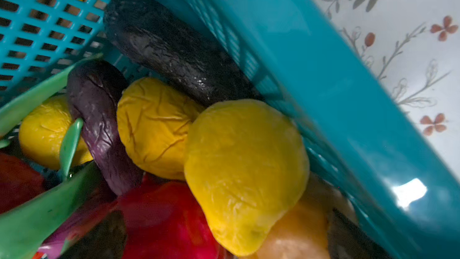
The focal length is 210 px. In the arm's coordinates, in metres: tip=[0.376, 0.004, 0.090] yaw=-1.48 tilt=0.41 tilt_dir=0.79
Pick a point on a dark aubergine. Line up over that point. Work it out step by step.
Dark aubergine: at (172, 51)
Spot straight below the gripper: (224, 223)
Error right in the picture ≈ -0.039 m
Error up in the picture ≈ 0.073 m
Picture right, in the arm's axes = (cos(yaw), sin(yaw)) = (cos(-1.48), sin(-1.48)) = (0.091, -0.996)
Picture up, in the arm's axes = (-sin(yaw), cos(yaw)) = (0.996, 0.091)
Move = error right · picture right + error up · picture up = -0.039 · (0.091, -0.996) + 0.073 · (0.996, 0.091) = (0.069, 0.045) m
Target = tip + move = (0.376, 0.004) + (0.069, 0.045) = (0.445, 0.049) m
Distance to move = √(0.069² + 0.045²) = 0.082 m
Lined up already (within 0.02 m)? 0.082 ≥ 0.02, so no
